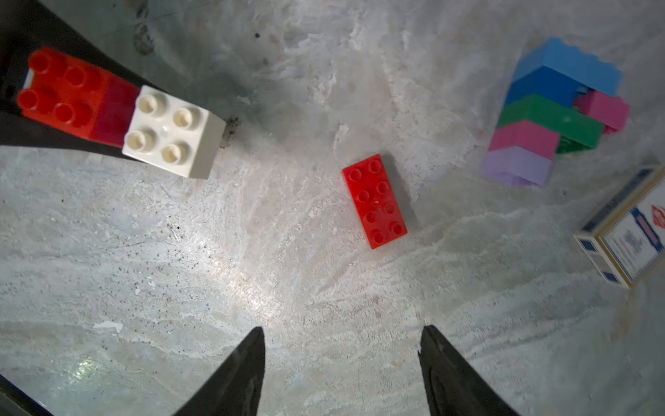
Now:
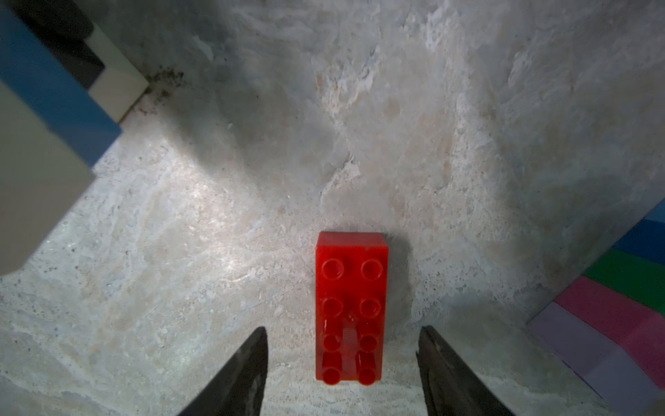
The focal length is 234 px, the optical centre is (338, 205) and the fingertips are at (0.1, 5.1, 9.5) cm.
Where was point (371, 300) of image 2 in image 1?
[381, 183]
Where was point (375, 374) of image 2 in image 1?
[401, 227]
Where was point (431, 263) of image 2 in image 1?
[409, 161]
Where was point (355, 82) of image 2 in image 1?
[327, 82]
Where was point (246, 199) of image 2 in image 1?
[293, 171]
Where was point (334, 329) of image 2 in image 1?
[369, 209]
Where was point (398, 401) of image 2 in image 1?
[428, 258]
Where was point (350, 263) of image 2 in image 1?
[362, 169]
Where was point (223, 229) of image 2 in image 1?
[286, 194]
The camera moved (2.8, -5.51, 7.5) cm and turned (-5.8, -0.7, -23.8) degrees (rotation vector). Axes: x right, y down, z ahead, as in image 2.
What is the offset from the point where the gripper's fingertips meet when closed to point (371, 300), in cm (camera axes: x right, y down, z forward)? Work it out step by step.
Same point in image 1: (381, 183)
Lens distortion: small, but non-square pixels can throw off triangulation
Depth: about 10.3 cm
Right of the camera: about 1.5 cm
Down from the camera: about 3.9 cm
Offset = (right, down, depth) - fingertips = (1.5, 3.9, 10.3) - (0.1, 5.1, 9.5) = (1.4, -1.2, 0.8) cm
Between the fingers? maybe
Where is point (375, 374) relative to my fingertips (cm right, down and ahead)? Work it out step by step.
Same point in image 1: (401, 227)
Lens distortion: small
Without the rotation = (401, 227) rotated by (5.8, 0.7, 23.8) degrees = (394, 228)
Parallax in y = 228 - 374 = -146 px
Pixels from centre = 228 - 205 = 23 px
Depth = (focal length * move down - pixels from centre * move ahead) / parallax = (234 * (-5.51) - 23 * 7.5) / (-146) = (-1289.34 - 172.5) / (-146) = -1461.84 / (-146) = 10.0 cm
Right of the camera: about 1.6 cm
Down from the camera: about 6.8 cm
Offset = (right, down, depth) - fingertips = (1.6, 6.8, 10.0) - (0.1, 5.1, 9.5) = (1.5, 1.7, 0.5) cm
Between the fingers? maybe
